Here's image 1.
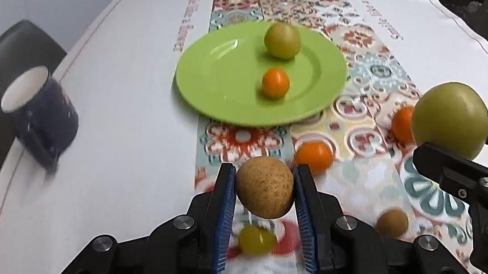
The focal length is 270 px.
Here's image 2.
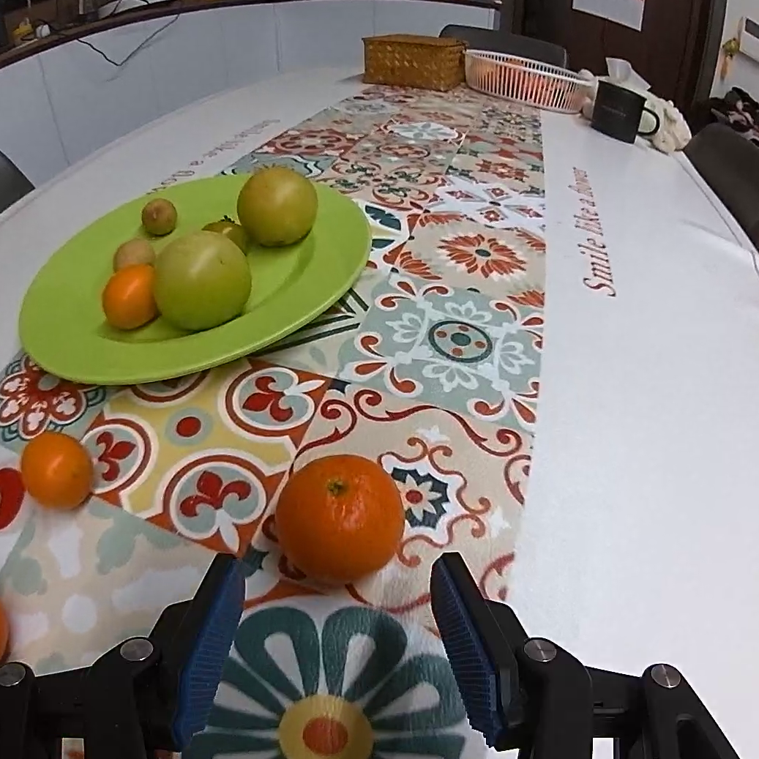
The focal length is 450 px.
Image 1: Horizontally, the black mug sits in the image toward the left.
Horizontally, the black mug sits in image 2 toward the right.
